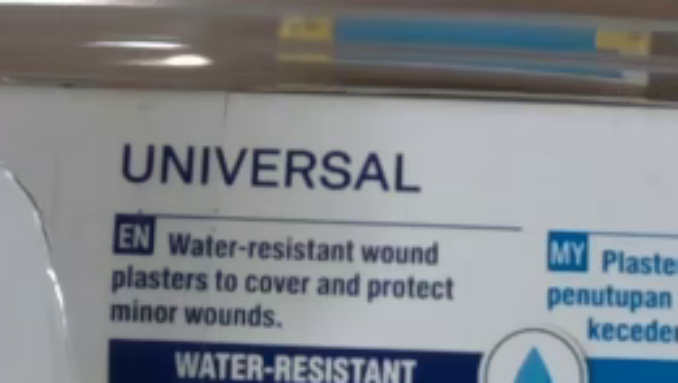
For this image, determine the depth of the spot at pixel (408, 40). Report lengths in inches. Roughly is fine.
9 in.

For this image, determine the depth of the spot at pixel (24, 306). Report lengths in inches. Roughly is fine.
3 in.

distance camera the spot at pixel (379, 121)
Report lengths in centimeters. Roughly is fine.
7 cm.

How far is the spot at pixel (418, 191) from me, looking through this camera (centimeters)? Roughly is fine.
6 cm.

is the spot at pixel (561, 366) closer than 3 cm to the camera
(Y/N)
N.

